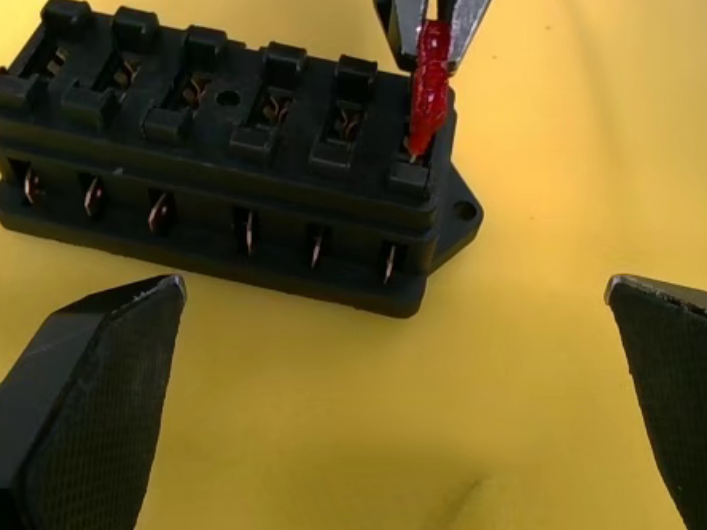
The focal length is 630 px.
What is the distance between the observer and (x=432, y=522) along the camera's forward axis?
113mm

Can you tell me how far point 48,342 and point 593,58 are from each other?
0.559 ft

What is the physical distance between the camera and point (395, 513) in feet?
0.371

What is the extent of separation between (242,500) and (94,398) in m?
0.050

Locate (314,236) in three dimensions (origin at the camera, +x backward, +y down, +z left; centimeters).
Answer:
(-12.6, -0.6, 0.8)

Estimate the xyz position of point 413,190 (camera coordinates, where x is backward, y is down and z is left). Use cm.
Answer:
(-11.5, -1.4, -1.0)

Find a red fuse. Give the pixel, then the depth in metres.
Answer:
(430, 91), 0.111 metres

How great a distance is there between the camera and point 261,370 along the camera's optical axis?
4.87 inches

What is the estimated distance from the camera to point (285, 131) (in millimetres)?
124

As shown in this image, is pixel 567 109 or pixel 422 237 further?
pixel 567 109

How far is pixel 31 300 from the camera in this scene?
0.125m

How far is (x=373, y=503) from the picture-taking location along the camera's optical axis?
0.113 m

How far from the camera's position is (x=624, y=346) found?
9.9cm

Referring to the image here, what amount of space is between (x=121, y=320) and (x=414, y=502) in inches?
2.58

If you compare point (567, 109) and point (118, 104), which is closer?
point (118, 104)

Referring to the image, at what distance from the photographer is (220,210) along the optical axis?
0.413ft

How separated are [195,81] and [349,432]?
0.079 m
